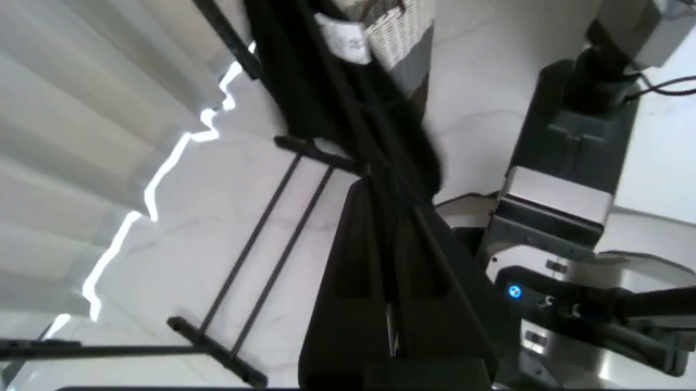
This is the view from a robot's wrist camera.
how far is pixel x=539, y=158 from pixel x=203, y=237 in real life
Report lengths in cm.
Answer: 111.2 cm
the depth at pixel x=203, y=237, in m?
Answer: 1.266 m
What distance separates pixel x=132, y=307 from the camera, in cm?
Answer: 122.6 cm
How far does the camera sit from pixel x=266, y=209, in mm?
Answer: 1237 mm
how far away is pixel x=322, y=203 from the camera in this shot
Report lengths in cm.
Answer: 118.8 cm
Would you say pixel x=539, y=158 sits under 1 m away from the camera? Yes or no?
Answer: Yes
